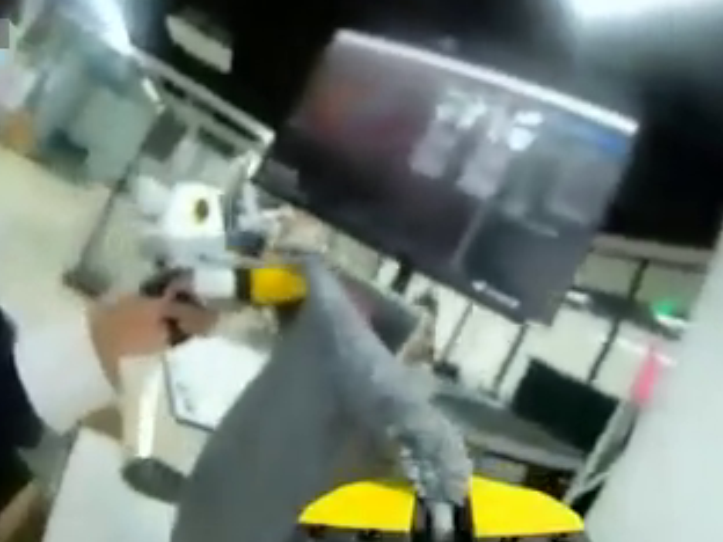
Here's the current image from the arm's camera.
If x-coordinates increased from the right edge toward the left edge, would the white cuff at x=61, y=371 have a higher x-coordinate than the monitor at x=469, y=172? yes
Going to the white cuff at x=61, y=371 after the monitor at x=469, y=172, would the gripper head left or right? left
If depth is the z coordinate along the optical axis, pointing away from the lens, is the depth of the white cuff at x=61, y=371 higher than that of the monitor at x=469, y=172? no
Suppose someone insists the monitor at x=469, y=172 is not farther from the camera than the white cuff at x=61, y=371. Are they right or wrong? wrong
